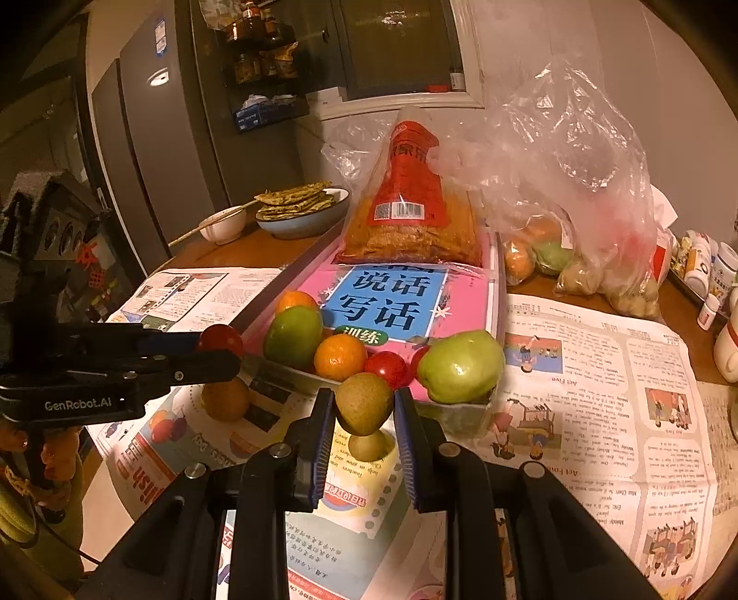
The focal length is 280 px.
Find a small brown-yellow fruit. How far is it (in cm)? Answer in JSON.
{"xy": [365, 394], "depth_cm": 11.0}
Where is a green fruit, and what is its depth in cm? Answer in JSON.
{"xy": [460, 369], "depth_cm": 14.0}
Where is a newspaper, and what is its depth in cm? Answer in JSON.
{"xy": [598, 399], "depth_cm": 16.4}
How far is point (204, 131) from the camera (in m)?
0.695
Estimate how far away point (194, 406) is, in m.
0.218
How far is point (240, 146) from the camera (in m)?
0.871
